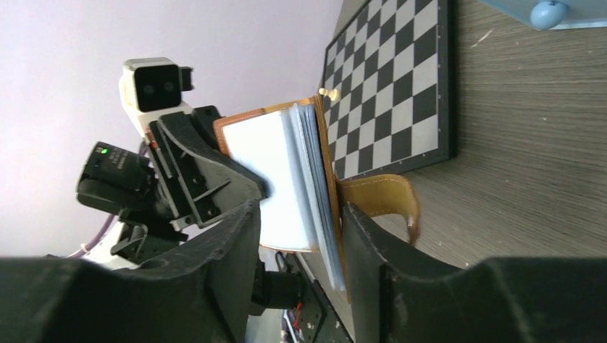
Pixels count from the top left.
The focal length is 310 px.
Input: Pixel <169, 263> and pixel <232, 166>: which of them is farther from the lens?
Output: pixel <232, 166>
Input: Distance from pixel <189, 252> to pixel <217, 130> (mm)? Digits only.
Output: 169
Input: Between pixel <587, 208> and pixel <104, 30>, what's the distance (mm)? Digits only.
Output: 769
